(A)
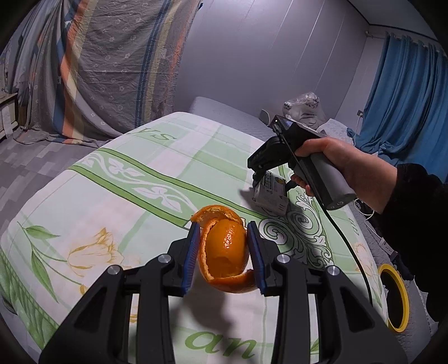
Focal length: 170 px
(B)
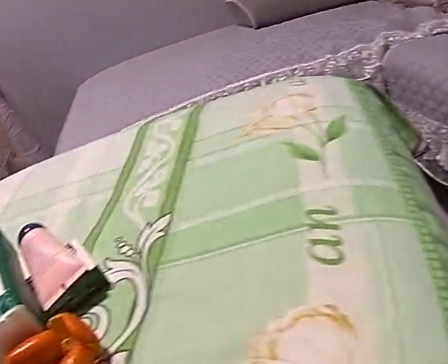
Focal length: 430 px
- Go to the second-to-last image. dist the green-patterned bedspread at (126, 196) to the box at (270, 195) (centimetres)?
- Looks like 25.0 centimeters.
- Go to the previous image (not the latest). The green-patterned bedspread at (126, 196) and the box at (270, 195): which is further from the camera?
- The box is the farther one.
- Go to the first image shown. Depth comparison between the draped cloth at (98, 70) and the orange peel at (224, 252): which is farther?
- The draped cloth is the farther one.
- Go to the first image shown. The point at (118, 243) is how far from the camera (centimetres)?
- Close to 15.8 centimeters.
